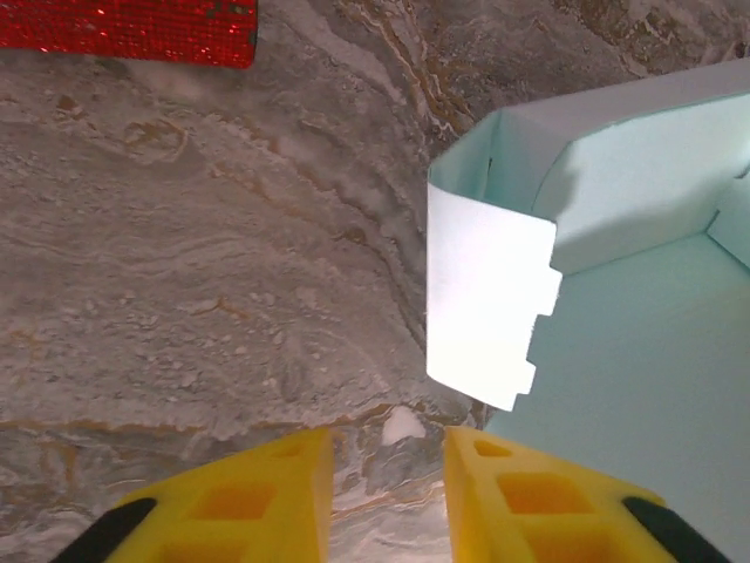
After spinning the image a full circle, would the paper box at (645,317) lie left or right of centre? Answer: Right
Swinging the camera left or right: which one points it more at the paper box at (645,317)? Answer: Right
